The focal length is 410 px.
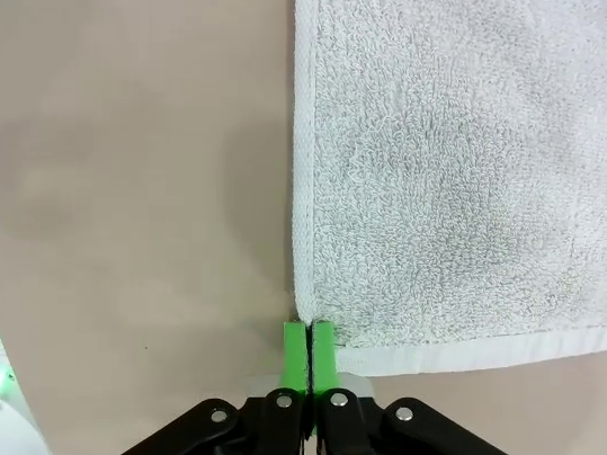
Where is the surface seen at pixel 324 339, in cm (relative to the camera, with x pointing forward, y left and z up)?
(13.4, -0.7, -3.8)

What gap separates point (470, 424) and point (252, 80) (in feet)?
0.61

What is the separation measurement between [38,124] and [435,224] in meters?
0.15

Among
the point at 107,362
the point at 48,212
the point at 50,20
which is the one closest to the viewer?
the point at 50,20

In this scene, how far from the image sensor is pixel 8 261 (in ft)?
0.47

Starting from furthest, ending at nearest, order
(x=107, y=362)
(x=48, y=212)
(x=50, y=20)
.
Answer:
1. (x=107, y=362)
2. (x=48, y=212)
3. (x=50, y=20)

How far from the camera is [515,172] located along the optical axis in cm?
13.4

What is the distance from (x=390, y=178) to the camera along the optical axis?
0.440 feet

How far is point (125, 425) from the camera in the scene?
17.6 centimetres

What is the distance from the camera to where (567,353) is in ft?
0.54

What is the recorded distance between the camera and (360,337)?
157 millimetres

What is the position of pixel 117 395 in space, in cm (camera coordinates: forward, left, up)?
(16.9, 8.9, -8.0)

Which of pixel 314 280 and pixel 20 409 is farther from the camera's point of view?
pixel 20 409

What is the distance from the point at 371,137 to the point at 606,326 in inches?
6.05

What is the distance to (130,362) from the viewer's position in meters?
0.16

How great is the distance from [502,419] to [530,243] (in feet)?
0.33

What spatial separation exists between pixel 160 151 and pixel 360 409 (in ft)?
0.33

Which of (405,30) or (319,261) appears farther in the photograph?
(319,261)

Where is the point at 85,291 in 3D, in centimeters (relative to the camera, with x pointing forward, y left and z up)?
(14.8, 8.9, -2.5)

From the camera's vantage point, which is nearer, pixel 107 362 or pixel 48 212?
pixel 48 212

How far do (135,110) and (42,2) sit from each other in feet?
0.19

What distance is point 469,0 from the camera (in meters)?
0.11

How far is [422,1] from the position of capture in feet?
0.37
